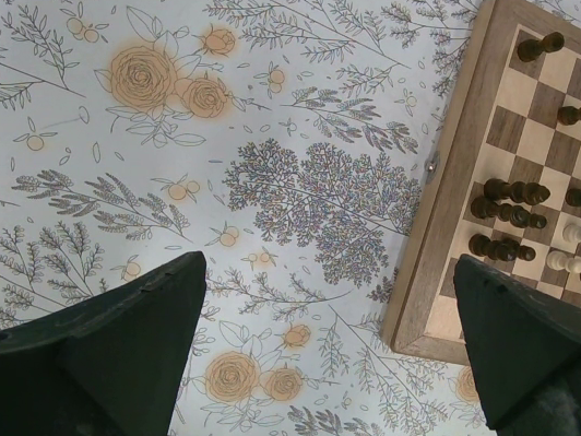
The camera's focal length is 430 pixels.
State whether the gripper appears to the left or right of the pale pawn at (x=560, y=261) in the photo.
=> left
The board at (x=504, y=133): which way does the floral cloth at (x=229, y=98) have to move to get there, right or left?
=> right
In the picture, does the path from the pale pawn to the floral cloth at (x=229, y=98) go down or up?
=> up
Relative to the board at (x=504, y=133), is the pale pawn up or down in the image?
=> down
